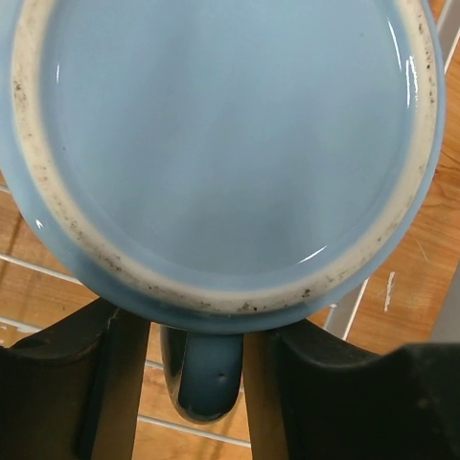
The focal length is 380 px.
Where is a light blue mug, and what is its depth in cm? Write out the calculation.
Location: (228, 144)
Endpoints: (14, 198), (424, 198)
Apparent span = 424 - 14 = 410 px
Physical span ≈ 8.8 cm
Distance = focal length · physical span / apparent span = 380 · 8.8 / 410 = 8.2 cm
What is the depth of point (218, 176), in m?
0.079
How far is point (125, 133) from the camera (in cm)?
7.7
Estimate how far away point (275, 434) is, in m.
0.073
